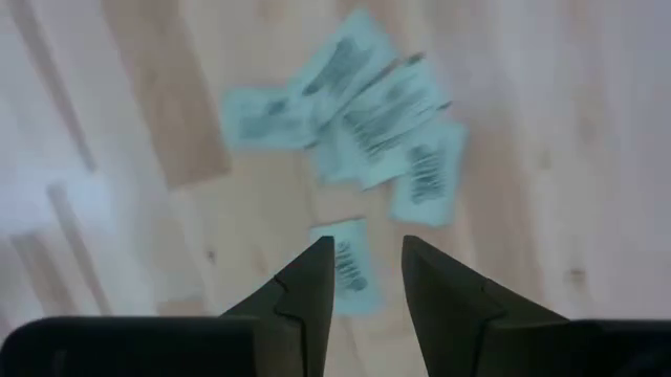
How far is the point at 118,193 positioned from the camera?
0.736 feet

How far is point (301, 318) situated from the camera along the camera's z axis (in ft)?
0.197

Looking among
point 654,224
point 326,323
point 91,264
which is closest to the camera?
point 326,323

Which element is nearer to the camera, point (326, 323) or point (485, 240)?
point (326, 323)

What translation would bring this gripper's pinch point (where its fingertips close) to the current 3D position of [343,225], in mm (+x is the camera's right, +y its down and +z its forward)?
(-8, 3, 105)

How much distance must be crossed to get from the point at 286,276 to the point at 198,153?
16.2 cm

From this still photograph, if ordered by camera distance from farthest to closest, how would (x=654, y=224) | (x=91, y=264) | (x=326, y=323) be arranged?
1. (x=91, y=264)
2. (x=654, y=224)
3. (x=326, y=323)

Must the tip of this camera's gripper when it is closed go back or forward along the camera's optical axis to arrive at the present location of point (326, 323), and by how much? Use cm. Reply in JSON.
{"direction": "back", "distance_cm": 2.4}

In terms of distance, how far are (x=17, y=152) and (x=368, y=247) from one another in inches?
9.41

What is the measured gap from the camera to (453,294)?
7.1 centimetres

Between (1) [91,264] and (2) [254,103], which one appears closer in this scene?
(2) [254,103]

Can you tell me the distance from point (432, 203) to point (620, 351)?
0.554ft

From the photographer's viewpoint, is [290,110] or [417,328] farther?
[290,110]

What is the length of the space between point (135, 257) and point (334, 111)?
0.165 m

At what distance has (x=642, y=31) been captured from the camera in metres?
0.179

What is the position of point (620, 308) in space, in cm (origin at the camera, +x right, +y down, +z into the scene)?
(17.3, 7.2, 21.1)

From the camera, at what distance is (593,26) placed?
18.1 cm

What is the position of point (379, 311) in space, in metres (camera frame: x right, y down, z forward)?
(0.026, 0.078, 0.223)

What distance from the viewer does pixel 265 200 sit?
0.216 meters

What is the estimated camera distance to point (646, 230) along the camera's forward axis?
7.86 inches

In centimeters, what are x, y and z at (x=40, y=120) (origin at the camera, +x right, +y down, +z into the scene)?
(-19.2, -4.5, 22.0)

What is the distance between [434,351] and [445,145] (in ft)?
0.453

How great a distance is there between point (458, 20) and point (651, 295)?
0.201 metres

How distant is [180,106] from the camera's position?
0.689 feet

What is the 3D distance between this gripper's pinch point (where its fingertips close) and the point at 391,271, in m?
0.115

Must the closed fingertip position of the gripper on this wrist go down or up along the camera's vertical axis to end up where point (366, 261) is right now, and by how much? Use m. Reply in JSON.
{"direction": "down", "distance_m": 0.025}

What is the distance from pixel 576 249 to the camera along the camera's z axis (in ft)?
0.670
